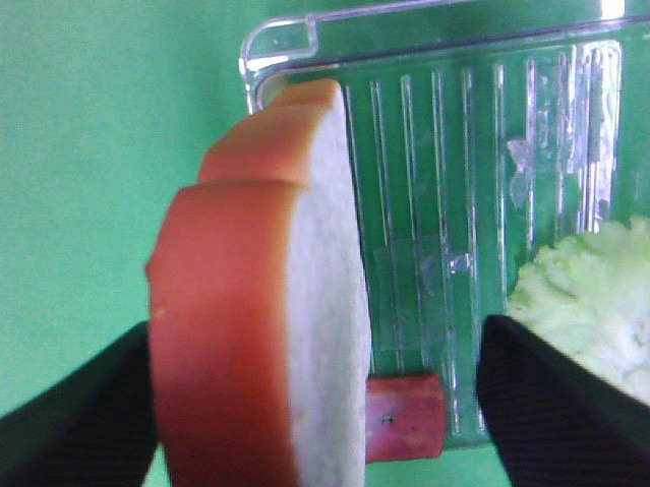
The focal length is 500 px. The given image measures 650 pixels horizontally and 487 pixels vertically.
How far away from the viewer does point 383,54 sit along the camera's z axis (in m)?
0.177

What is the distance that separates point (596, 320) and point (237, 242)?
0.180m

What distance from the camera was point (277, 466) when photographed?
0.220 ft

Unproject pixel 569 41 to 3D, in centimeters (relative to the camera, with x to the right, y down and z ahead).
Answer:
(8.5, -7.1, 17.5)

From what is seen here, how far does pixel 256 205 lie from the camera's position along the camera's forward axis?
67 mm

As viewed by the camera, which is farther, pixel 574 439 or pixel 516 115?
pixel 516 115

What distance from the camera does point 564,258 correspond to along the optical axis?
194mm

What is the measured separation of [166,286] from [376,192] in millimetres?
141

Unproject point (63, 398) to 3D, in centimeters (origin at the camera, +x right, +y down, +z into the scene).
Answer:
(-4.3, 2.5, 8.4)

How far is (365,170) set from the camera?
192mm

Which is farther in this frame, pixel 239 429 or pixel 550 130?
pixel 550 130

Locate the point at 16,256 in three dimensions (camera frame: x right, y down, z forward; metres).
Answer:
(-0.125, 0.005, 0.206)

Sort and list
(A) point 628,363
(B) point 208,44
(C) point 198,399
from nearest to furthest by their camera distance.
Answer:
(C) point 198,399 → (B) point 208,44 → (A) point 628,363

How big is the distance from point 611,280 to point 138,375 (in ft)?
0.542

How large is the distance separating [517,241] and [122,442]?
0.526 feet

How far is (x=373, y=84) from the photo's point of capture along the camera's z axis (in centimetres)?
18.0

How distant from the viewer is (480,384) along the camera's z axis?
11.9cm

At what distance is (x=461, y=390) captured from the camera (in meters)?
0.228

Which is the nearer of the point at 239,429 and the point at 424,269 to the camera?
the point at 239,429

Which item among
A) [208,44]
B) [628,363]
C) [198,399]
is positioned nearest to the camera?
[198,399]

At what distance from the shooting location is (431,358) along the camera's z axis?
22.1 centimetres

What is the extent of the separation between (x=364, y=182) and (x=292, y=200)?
0.125 m

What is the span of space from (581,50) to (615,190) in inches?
2.15
